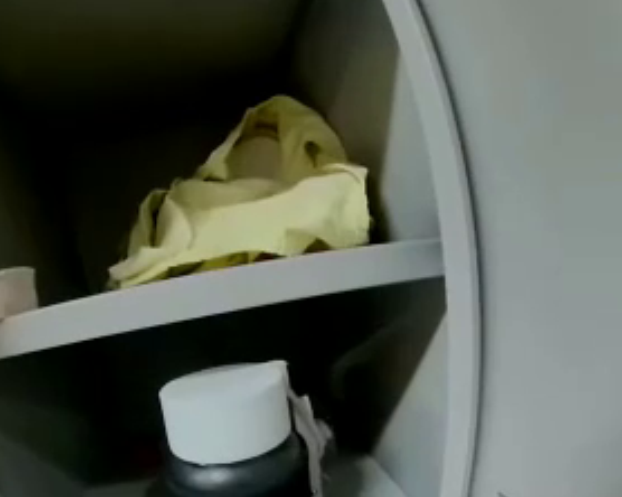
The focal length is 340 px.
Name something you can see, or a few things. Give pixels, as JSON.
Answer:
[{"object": "yellow cloth", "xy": [244, 204]}]

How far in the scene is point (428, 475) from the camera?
221 millimetres

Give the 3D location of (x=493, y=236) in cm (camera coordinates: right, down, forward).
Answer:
(6.9, -0.7, 13.3)

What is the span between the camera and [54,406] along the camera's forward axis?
0.775 ft

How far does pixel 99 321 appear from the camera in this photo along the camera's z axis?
0.135m

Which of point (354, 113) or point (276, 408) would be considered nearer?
point (276, 408)

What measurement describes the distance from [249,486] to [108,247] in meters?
0.393

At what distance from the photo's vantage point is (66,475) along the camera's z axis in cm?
21.0

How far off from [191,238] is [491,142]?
0.535 feet

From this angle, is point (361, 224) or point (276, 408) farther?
point (361, 224)

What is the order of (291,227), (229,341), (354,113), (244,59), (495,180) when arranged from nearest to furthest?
(495,180), (291,227), (354,113), (244,59), (229,341)

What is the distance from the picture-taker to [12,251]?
0.231m

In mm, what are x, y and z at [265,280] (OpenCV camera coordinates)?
(-21, 15, 161)

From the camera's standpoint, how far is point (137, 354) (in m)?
0.408

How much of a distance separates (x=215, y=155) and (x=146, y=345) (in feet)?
0.923

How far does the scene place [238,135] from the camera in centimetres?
31.2

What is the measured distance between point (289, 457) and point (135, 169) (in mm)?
426

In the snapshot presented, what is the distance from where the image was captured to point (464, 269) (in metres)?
0.134
